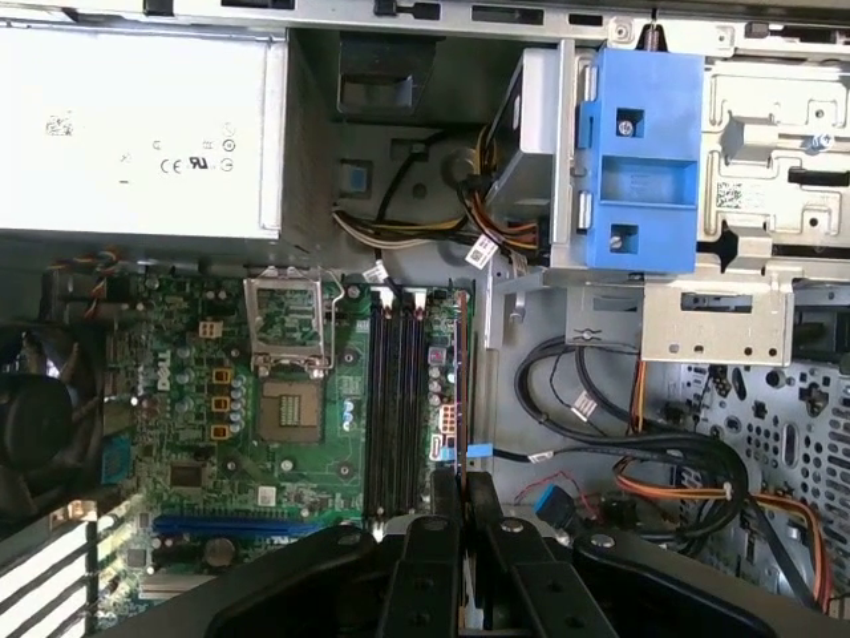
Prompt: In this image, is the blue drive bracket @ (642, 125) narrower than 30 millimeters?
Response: No

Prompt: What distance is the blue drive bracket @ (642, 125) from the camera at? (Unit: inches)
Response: Approximately 7.7 inches

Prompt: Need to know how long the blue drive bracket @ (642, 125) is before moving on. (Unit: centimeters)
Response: Approximately 8.2 centimeters

